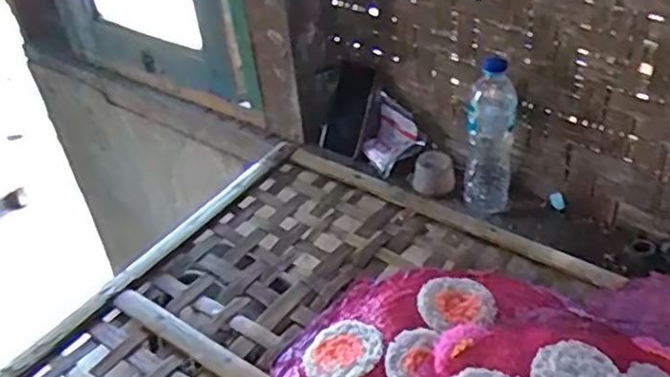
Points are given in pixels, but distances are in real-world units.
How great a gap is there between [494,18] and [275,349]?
48.0 cm

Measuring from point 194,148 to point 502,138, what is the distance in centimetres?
60.7

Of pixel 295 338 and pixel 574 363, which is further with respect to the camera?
pixel 295 338

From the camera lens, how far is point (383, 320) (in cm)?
63.9

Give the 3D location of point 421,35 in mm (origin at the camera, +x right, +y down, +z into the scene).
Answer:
(122, -216, 897)

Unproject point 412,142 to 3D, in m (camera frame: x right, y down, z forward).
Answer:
(0.122, -0.071, 0.995)

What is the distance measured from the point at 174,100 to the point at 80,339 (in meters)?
0.603

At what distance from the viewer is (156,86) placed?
1.232 m

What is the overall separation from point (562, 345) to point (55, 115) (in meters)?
1.321

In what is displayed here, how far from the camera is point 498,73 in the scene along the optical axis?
80.8cm

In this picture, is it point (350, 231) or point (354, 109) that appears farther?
point (354, 109)

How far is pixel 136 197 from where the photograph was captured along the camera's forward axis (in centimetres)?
151.9

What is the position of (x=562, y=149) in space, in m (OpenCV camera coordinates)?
(0.308, -0.053, 0.853)

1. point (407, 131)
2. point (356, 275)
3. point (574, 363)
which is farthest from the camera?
point (407, 131)

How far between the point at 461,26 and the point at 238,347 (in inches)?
19.39

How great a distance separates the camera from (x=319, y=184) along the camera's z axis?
82.7 cm

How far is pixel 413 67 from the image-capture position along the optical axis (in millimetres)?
947

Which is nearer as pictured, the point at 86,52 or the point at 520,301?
the point at 520,301

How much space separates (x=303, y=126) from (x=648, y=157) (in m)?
0.529

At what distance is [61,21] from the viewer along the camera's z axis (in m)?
1.310

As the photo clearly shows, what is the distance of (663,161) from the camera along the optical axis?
759 mm

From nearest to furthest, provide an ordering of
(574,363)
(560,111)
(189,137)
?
(574,363), (560,111), (189,137)

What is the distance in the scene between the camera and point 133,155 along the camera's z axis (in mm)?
1414
